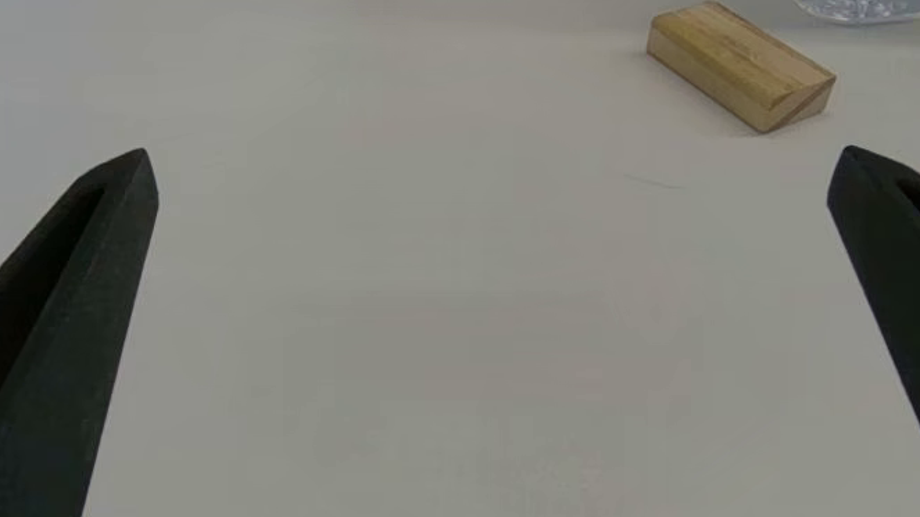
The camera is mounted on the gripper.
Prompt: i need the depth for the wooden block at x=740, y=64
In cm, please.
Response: ~30.6 cm

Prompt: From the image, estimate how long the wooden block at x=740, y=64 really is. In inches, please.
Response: ~2.6 in

